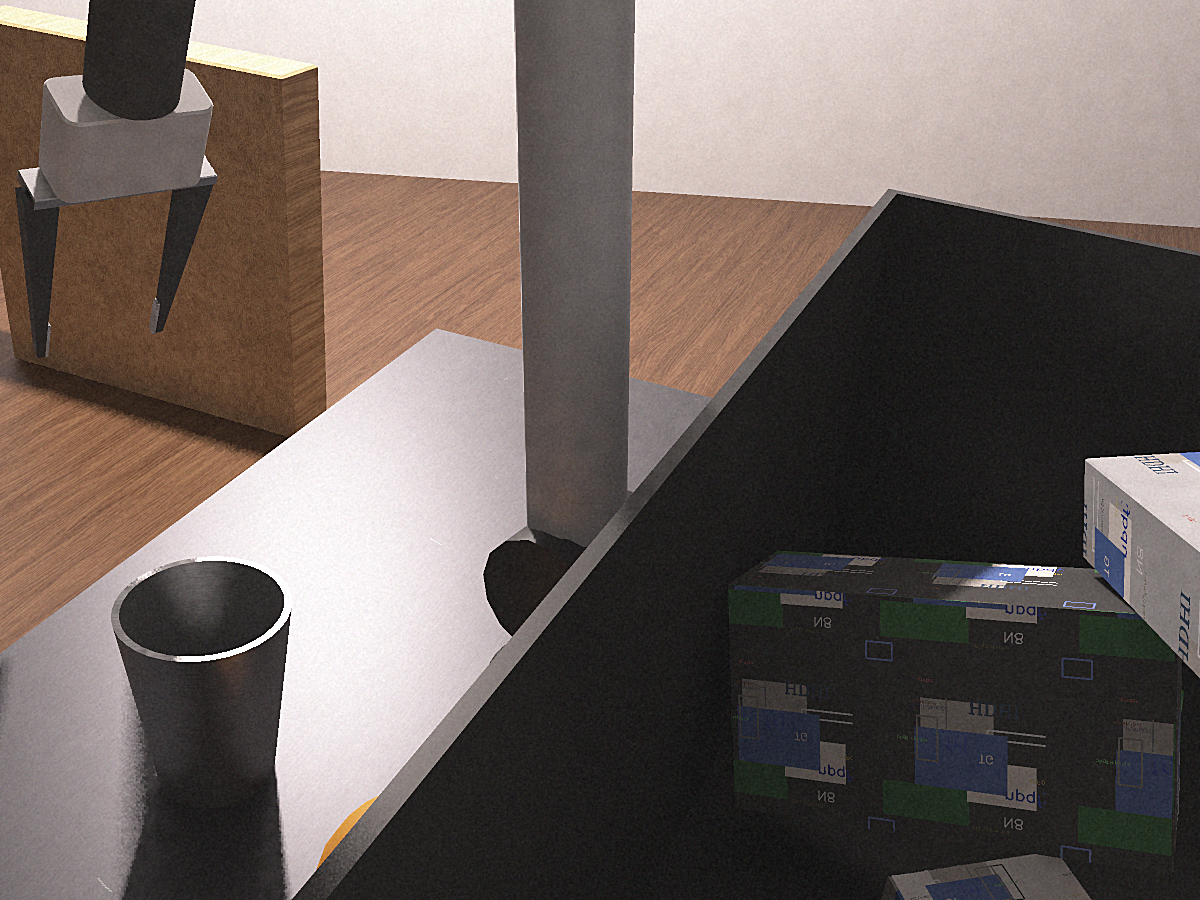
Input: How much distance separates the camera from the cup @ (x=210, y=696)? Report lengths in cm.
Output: About 49.1 cm
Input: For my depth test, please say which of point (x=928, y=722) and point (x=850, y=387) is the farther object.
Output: Point (x=850, y=387)
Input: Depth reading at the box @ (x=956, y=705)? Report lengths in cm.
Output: About 45.2 cm
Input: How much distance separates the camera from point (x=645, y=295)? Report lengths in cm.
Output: About 280.8 cm
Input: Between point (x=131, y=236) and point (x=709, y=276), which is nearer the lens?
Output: Point (x=131, y=236)
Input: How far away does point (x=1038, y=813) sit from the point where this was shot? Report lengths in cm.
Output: About 44.5 cm
